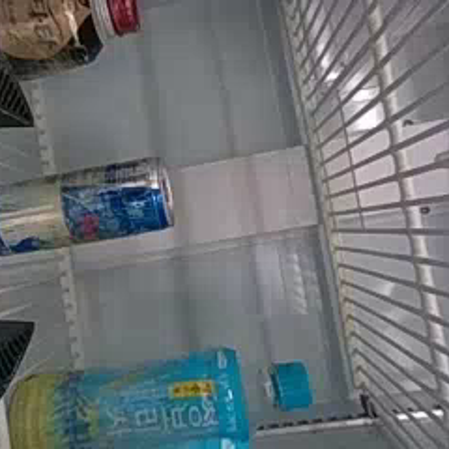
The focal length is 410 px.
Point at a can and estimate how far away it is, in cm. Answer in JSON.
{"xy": [79, 208], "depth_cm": 27.3}
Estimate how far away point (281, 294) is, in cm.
44.0
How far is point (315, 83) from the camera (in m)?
0.392
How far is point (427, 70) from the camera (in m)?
0.412
